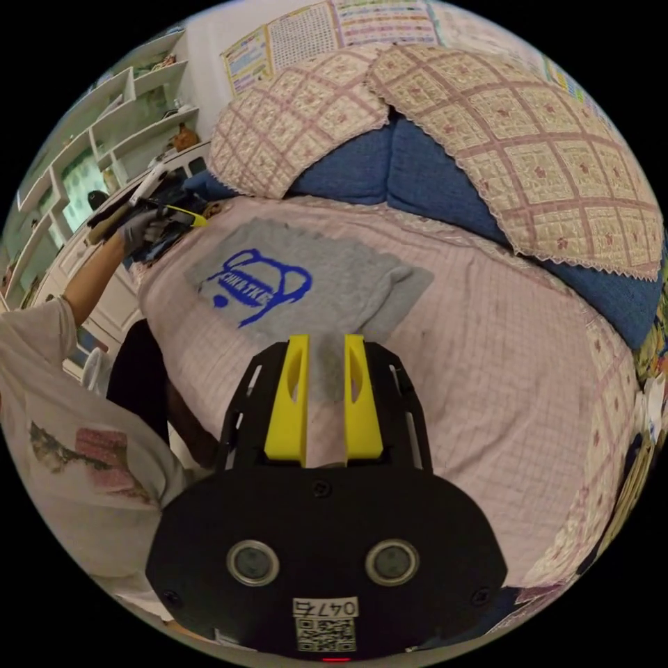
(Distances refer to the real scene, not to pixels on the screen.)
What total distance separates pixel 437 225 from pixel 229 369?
0.621m

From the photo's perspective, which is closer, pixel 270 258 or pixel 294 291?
pixel 294 291

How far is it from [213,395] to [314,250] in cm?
36.3

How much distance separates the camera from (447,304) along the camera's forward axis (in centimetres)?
30.8

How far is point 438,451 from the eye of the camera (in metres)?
0.197

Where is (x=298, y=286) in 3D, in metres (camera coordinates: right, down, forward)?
(-0.072, -0.097, 0.362)

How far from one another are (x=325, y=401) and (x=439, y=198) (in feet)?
1.837

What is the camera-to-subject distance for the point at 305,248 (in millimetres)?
429

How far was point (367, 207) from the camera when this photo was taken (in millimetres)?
561

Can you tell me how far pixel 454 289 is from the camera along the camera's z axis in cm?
32.3

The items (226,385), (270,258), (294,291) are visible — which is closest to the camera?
(226,385)

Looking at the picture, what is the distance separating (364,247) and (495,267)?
1.040ft

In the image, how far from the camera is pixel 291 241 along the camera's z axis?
1.495ft

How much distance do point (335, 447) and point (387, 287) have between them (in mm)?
271

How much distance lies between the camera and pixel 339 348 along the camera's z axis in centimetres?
28.6

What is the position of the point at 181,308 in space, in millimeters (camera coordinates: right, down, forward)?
(-368, -67, 375)

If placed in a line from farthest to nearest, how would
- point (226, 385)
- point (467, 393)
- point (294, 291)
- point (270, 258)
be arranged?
point (270, 258) > point (294, 291) > point (226, 385) > point (467, 393)

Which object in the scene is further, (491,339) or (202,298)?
(202,298)

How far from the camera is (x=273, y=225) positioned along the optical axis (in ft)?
1.710

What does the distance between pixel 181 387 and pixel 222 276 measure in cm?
27.1

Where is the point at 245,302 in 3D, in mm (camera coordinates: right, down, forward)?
(-178, -68, 357)

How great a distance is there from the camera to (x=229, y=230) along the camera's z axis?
555 mm

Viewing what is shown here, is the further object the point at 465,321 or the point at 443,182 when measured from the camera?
the point at 443,182
